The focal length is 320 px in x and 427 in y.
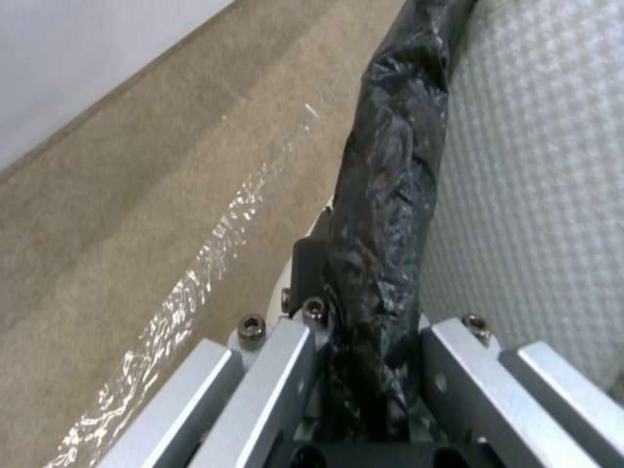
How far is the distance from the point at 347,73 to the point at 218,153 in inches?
12.91

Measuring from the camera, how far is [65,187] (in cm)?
43.7

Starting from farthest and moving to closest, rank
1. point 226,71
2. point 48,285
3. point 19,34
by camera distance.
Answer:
point 226,71 → point 48,285 → point 19,34

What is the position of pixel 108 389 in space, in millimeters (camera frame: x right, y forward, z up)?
(-238, 369, -138)

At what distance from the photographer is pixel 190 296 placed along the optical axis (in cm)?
43.4

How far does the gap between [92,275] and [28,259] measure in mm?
74

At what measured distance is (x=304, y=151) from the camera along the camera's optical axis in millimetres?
583

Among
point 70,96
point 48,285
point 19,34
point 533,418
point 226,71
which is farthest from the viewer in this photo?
point 226,71

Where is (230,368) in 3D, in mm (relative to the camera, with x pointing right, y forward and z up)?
(-20, 80, -26)

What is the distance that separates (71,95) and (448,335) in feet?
1.749

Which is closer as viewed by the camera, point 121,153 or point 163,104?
point 121,153

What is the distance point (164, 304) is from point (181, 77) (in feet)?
1.029

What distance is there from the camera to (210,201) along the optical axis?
493 millimetres

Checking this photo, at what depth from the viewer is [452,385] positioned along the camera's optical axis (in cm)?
7.9

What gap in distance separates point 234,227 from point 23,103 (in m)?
0.278

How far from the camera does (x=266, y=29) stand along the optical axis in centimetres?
67.0

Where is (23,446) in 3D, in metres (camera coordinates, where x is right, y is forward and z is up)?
(-0.301, 0.331, -0.169)

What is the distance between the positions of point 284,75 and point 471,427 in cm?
63.3

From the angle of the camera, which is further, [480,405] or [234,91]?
[234,91]

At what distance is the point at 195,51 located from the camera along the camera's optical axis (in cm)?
59.3

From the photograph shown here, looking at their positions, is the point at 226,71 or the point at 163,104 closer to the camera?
the point at 163,104

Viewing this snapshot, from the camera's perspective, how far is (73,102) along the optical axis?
0.443m

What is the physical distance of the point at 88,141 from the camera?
0.469 meters
